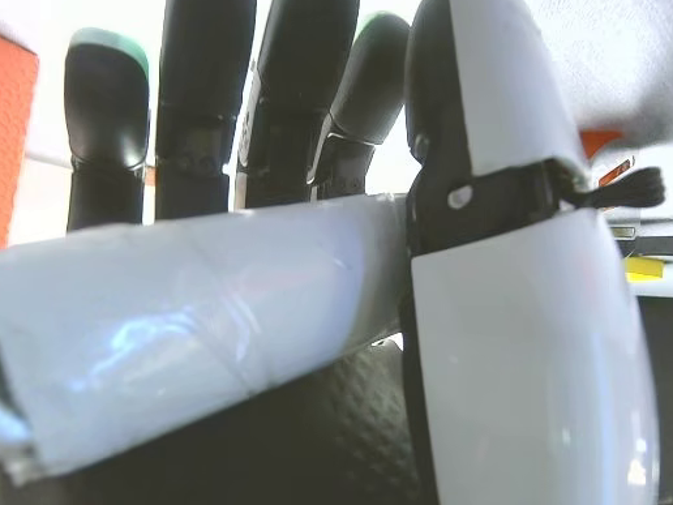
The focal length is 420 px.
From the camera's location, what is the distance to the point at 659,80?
12.6 centimetres

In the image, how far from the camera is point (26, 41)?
0.508ft

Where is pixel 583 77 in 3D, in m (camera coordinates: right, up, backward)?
(0.077, 0.055, -0.132)

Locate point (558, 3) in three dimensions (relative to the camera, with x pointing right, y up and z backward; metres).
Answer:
(0.055, 0.062, -0.106)

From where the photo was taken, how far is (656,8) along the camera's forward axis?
101 millimetres

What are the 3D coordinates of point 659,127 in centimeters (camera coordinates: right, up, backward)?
(11.7, 4.6, -14.9)

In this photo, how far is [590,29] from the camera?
0.112 metres

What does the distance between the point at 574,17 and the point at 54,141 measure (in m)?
0.289

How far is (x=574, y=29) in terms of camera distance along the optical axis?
11.3 centimetres

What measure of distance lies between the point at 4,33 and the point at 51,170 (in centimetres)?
19.6

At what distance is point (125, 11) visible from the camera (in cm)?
13.5

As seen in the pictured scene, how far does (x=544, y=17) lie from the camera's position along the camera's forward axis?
111 millimetres

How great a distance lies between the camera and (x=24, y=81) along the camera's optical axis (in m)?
0.159

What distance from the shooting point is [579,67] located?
5.01 inches
